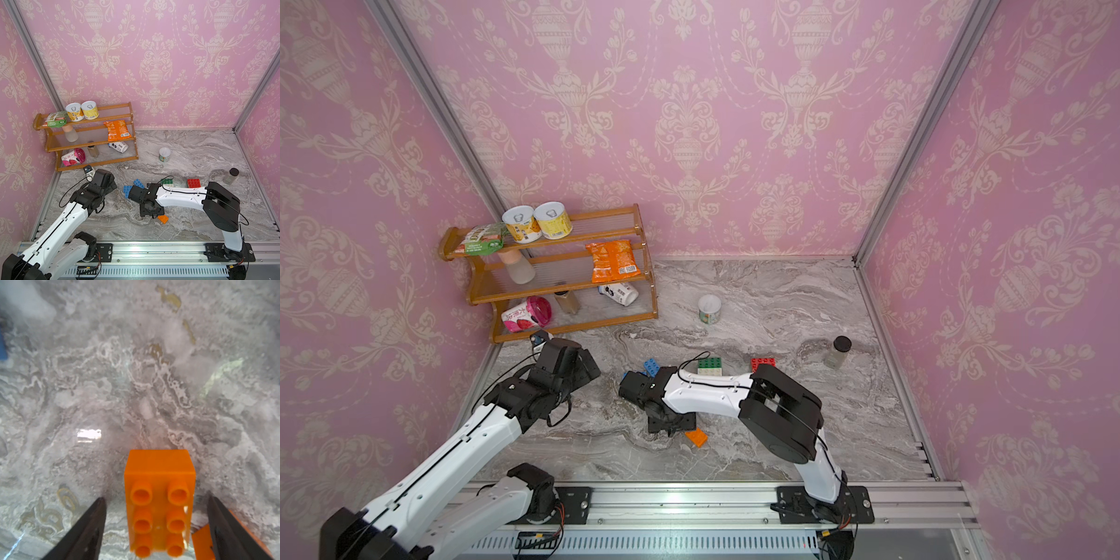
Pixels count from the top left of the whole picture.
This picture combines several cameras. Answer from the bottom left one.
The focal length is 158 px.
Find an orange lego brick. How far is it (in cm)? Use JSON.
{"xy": [159, 498], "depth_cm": 7.3}
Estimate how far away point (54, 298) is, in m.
0.064
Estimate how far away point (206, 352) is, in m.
0.072
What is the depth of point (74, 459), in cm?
8.8
